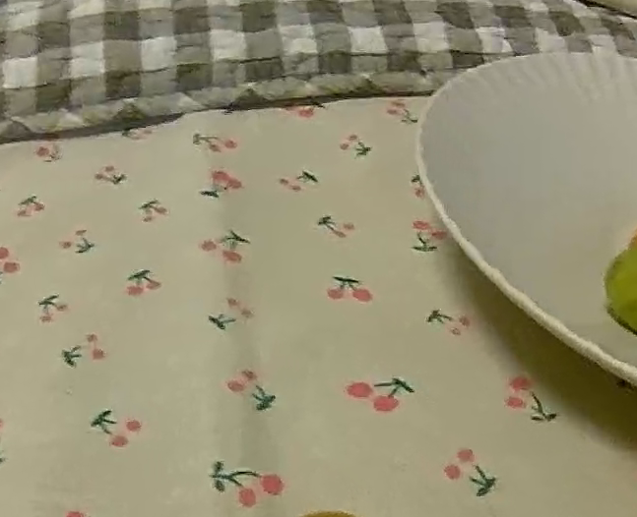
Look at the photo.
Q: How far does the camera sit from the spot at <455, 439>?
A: The camera is 0.19 m from the spot at <455, 439>.
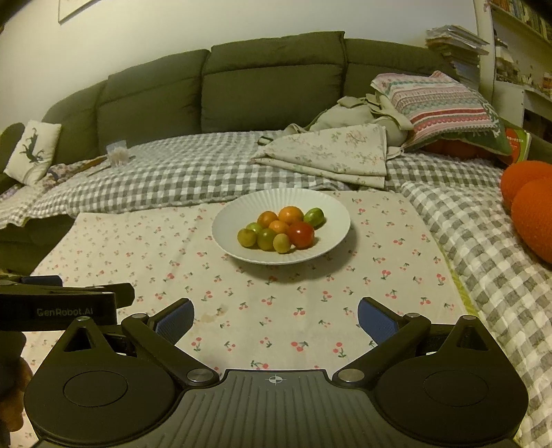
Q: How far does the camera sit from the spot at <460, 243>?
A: The camera is 0.30 m from the spot at <460, 243>.
